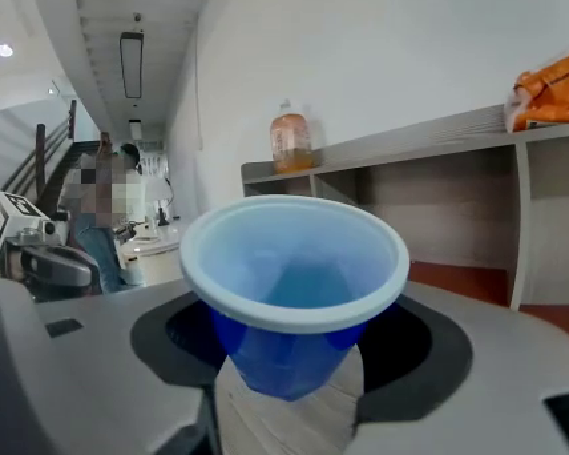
**Distance from the shelf at pixel column 411, row 143 to the spot at column 443, row 260? Use mm.**
228 mm

**Distance from the blue cup at pixel column 294, row 266 to the spot at column 238, row 221? Use mm.**
40 mm

**Distance from the spot at column 189, row 198 to the spot at column 266, row 228? Use mm.**
2362 mm

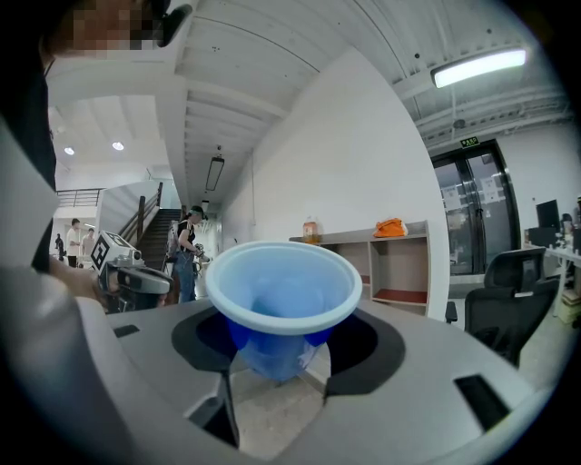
**Distance from the cup at pixel column 281, row 300 to the spot at column 249, row 290? Use mm.**
27 mm

**Distance from the spot at column 256, row 253 to the spot at column 218, row 190? Use mm.**
4115 mm

**Distance from the spot at column 297, row 186 to the spot at column 361, row 160? Use mm.**
610 mm

